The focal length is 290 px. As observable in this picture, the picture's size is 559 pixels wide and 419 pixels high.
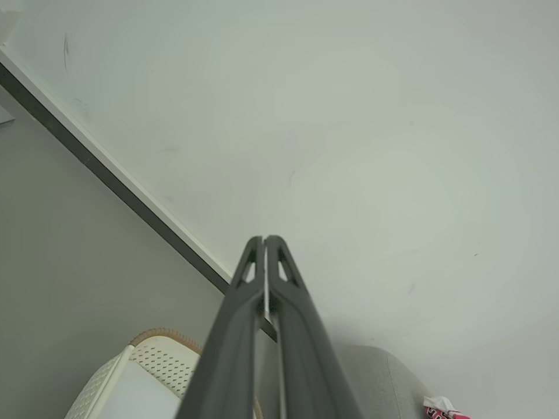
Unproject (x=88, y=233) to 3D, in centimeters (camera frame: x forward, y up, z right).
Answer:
(54.9, -4.8, -39.5)

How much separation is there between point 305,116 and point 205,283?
49.9 centimetres

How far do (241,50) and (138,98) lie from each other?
227 mm

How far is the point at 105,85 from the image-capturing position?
543 millimetres

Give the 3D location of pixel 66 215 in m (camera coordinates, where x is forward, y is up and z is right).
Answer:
(0.530, -0.010, -0.428)

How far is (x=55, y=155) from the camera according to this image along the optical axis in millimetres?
573

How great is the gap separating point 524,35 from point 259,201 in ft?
1.76

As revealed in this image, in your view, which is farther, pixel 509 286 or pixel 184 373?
pixel 509 286

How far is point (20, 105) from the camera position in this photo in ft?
1.81

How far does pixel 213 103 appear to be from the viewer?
1.800 ft

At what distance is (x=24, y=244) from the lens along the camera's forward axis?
441 millimetres

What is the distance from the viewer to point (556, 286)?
69.0cm

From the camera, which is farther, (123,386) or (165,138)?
(165,138)

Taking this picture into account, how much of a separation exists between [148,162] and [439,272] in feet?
2.41

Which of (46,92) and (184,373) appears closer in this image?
(184,373)

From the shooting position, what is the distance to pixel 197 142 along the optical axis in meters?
0.59

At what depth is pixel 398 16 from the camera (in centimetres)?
46.8

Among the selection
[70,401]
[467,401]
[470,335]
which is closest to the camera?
[70,401]

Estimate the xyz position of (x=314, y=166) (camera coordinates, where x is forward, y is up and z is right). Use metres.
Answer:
(0.597, 0.088, 0.072)

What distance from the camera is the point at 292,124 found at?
22.00 inches

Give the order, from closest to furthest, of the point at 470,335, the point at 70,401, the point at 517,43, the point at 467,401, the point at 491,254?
the point at 70,401 < the point at 517,43 < the point at 491,254 < the point at 470,335 < the point at 467,401

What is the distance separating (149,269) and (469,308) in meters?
0.81

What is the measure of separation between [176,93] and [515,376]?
123.2 centimetres
